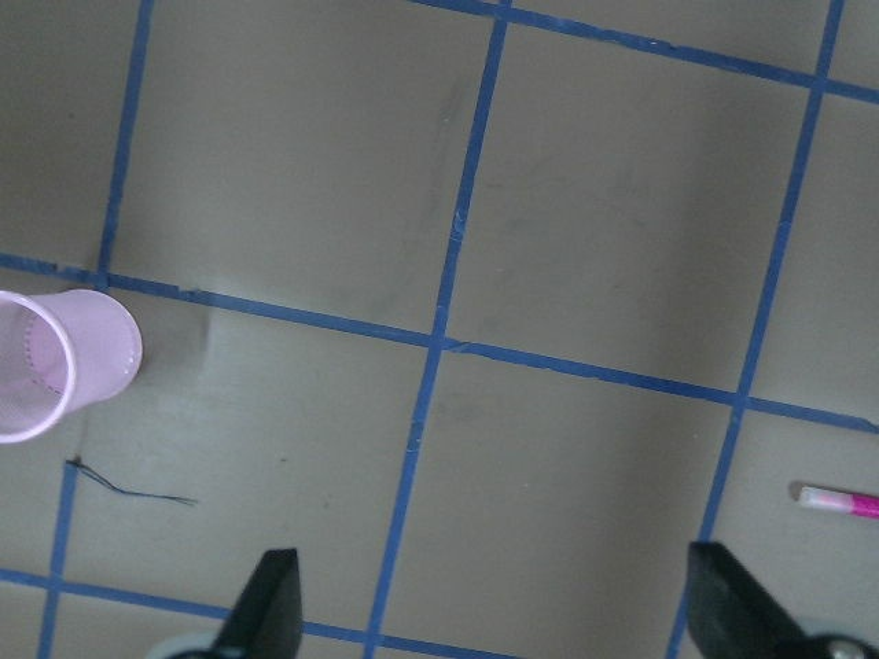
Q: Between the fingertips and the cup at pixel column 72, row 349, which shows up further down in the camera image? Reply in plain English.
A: The fingertips are further down in the camera image.
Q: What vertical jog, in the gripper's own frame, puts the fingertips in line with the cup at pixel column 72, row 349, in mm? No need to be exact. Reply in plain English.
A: The gripper should go 23 mm up.
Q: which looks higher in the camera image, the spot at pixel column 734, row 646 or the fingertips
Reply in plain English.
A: The fingertips are higher in the camera image.
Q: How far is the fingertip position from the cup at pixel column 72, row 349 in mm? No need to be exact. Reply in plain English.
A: About 312 mm from the cup at pixel column 72, row 349.
